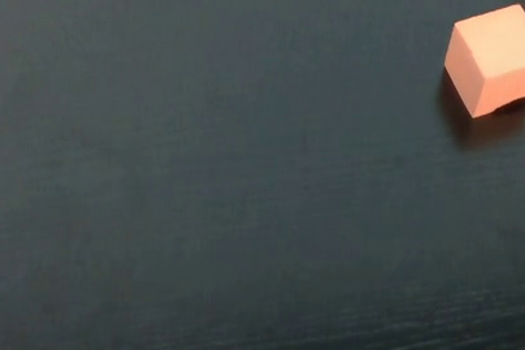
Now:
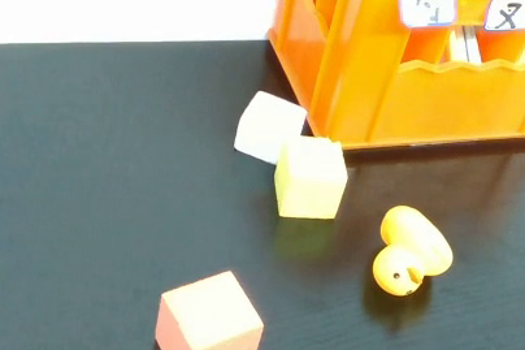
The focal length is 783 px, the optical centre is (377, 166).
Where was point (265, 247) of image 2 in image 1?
out of view
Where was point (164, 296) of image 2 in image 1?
[457, 24]
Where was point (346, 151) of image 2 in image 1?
out of view
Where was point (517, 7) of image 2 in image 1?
out of view
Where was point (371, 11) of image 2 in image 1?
out of view
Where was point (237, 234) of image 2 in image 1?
out of view
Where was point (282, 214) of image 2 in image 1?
out of view
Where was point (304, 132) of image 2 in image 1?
out of view
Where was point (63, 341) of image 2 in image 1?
[362, 62]
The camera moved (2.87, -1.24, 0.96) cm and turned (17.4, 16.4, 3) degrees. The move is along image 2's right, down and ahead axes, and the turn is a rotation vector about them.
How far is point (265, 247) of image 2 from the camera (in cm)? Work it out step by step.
Same point in image 1: out of view, so can't triangulate
Depth by eye ≈ 47.9 cm
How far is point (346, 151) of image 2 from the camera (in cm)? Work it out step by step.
Same point in image 1: out of view, so can't triangulate
Depth by eye ≈ 57.1 cm
